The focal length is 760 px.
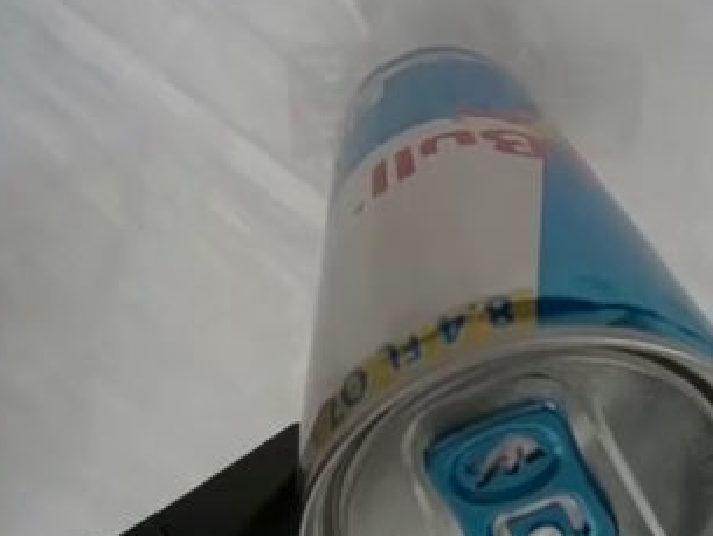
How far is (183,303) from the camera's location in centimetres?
23.3

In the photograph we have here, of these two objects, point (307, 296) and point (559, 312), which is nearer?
point (559, 312)

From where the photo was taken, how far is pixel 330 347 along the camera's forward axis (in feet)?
0.291

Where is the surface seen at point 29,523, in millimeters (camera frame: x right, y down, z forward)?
(-114, 89, 268)

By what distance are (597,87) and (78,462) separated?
0.661 ft

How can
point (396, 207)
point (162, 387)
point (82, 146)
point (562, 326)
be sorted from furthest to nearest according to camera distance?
point (162, 387) → point (82, 146) → point (396, 207) → point (562, 326)

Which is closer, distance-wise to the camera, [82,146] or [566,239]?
[566,239]

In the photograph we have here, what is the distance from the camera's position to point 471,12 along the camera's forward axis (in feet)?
0.644

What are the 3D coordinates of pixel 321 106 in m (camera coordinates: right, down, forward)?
(-0.009, -0.043, 0.209)

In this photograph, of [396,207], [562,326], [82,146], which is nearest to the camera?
[562,326]

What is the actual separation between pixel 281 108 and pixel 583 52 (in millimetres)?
81

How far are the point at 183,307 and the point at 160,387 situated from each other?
0.030 metres

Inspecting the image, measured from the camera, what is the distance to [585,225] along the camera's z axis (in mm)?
87

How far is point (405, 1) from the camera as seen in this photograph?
19.8cm

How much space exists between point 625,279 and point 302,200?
14.9 centimetres

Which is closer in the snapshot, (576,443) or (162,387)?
(576,443)

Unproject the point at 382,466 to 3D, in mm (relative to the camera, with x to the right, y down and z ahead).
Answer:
(3, 21, 77)

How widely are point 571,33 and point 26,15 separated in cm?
14.2

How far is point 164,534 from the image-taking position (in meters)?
0.071

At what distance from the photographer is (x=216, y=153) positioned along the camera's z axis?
217 mm

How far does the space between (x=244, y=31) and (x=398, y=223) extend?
0.126 metres

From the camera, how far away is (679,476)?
76mm

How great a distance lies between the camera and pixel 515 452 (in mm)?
75
